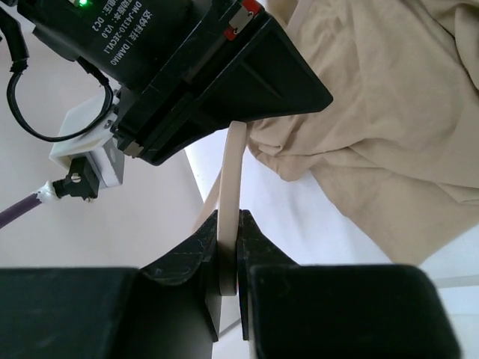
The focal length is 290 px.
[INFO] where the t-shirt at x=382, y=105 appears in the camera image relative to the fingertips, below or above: above
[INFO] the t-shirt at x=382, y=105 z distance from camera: 25.9 cm
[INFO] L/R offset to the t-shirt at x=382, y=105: right: 13.2 cm
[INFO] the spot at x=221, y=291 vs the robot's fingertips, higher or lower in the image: lower
